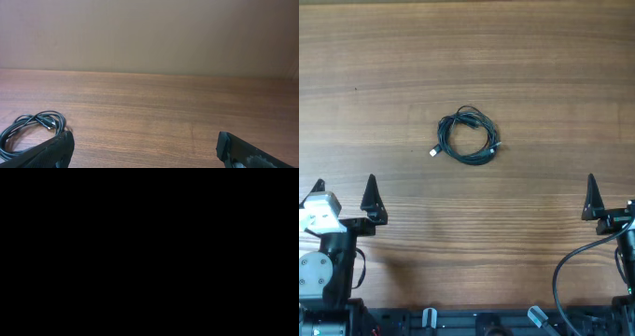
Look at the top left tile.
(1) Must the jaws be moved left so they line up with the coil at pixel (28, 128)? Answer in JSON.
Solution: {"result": true}
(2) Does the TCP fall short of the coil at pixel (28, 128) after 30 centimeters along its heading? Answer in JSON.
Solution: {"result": false}
